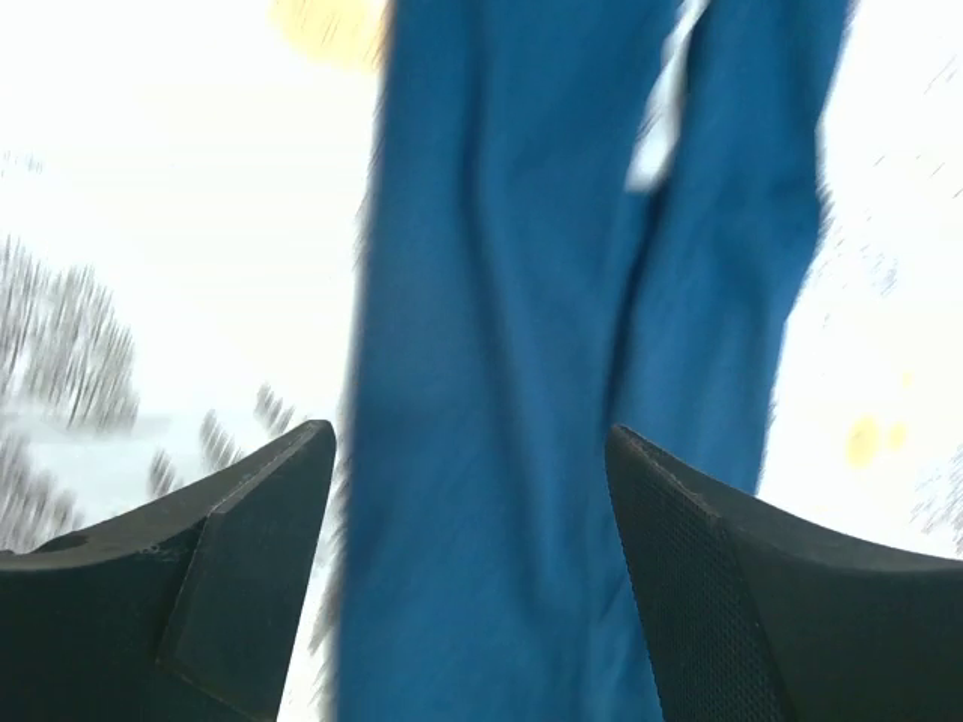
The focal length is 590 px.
Looking at the image, how far left or right of the fingertips is the blue cloth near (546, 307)? No need to be exact. Answer in a sentence. The left/right gap between the gripper fingers and the blue cloth measures 3 cm right.
How much does the wrist need to advance for the fingertips to be even with the blue cloth? No need to be exact. Answer in a sentence. The approach depth from the fingertips to the blue cloth is about 8 cm.
